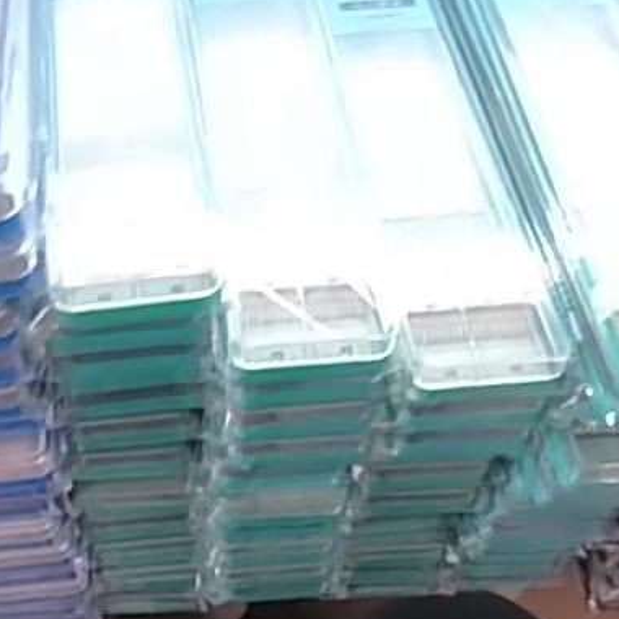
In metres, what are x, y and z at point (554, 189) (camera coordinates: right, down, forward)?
(0.091, -0.044, 0.362)

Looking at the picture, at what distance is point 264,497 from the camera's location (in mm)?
386

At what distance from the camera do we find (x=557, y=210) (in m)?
0.355

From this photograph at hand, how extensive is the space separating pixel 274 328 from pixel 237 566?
0.159 meters

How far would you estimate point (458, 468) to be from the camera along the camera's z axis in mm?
409

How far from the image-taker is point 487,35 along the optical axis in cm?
42.1

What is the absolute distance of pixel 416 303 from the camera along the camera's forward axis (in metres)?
0.353

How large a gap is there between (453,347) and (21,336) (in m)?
0.155

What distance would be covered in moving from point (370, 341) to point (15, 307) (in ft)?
0.393

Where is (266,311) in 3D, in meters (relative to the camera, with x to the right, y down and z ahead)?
(-0.016, 0.002, 0.316)

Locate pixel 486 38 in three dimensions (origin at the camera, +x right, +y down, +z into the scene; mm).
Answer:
(76, -118, 421)

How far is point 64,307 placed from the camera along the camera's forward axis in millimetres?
286

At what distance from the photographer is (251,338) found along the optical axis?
0.312 m

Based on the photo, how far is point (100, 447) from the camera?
0.383 meters

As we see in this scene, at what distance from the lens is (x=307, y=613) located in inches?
43.07

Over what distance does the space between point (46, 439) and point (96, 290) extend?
87mm

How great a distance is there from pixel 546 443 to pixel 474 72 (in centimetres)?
16.7
